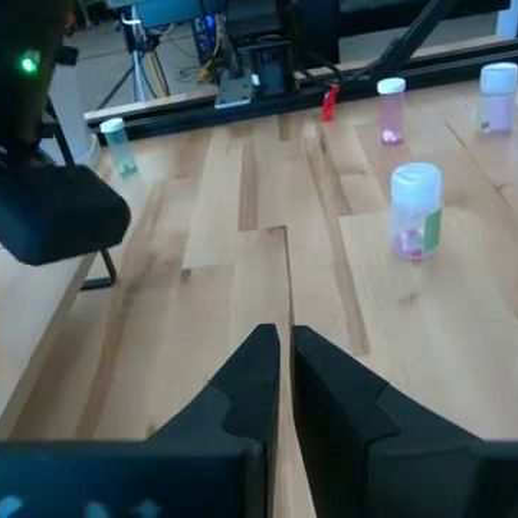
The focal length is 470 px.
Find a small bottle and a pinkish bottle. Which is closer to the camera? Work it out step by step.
Small bottle: pixel (417, 177), depth ~ 30.8 cm
Pinkish bottle: pixel (392, 85), depth ~ 46.4 cm
Depths: 30.8 < 46.4
Closer: small bottle
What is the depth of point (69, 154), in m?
0.322
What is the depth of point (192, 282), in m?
0.365
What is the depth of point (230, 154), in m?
0.549
